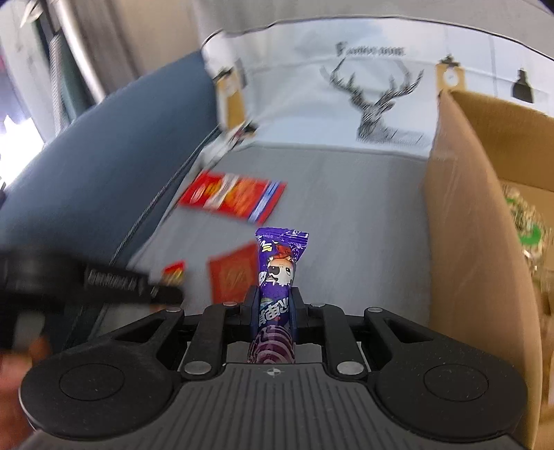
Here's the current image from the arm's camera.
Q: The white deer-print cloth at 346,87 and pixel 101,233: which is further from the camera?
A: the white deer-print cloth at 346,87
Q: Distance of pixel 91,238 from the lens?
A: roughly 219 mm
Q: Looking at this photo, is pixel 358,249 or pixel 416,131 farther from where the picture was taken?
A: pixel 416,131
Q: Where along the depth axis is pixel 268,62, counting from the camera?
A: roughly 428 mm
